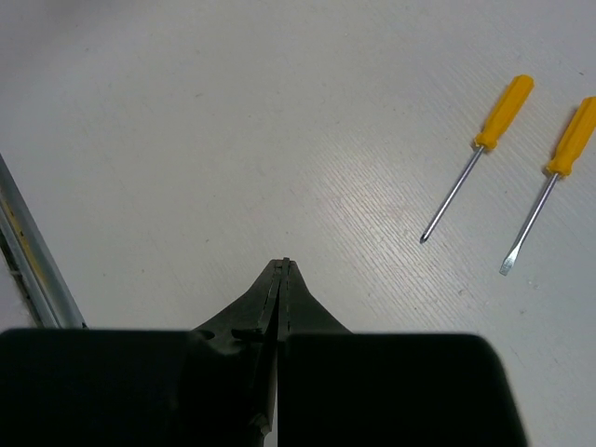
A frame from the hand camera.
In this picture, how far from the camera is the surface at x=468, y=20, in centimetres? 33.1 centimetres
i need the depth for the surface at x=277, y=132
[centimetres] 33.6 centimetres
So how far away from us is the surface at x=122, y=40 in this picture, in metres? 0.379 metres
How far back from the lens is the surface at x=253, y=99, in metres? 0.346 metres
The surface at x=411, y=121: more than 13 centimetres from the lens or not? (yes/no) yes
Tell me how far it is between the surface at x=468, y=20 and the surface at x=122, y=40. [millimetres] 345 millimetres
